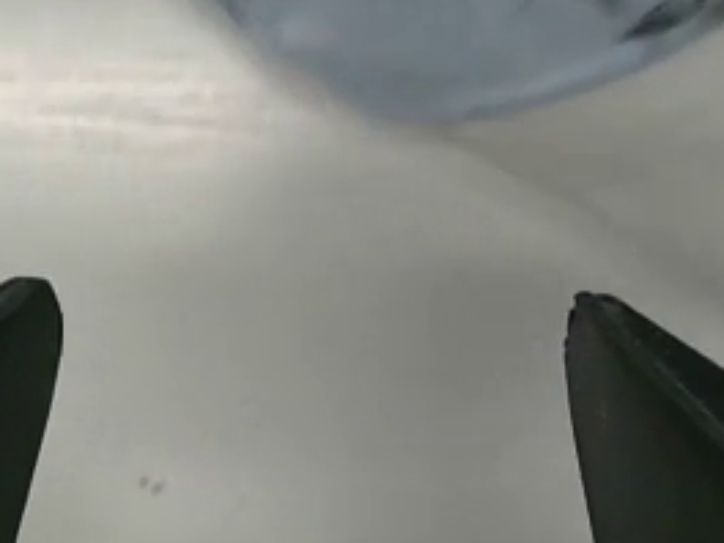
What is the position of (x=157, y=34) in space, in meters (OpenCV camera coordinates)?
(-0.071, -0.082, 0.366)

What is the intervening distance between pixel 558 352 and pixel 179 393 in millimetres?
135

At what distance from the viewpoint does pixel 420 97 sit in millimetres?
375

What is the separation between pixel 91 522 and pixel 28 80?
0.510 feet

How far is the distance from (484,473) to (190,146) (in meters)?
0.156

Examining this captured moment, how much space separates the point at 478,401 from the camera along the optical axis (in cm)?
38.9

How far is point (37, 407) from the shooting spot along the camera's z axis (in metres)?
0.141

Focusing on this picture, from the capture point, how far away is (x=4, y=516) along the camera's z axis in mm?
132

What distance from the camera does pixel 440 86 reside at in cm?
37.4

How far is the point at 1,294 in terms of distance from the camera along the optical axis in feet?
0.454

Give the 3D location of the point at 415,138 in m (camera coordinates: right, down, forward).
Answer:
(0.019, -0.047, 0.377)

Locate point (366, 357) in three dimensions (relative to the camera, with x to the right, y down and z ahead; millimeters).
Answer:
(1, 30, 384)

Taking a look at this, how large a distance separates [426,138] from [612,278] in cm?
8.4

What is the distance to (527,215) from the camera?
0.383 metres

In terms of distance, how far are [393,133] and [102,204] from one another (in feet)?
0.341

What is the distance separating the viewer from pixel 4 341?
129 mm

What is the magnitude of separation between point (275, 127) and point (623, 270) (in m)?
0.134

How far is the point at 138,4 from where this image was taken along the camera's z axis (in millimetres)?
364
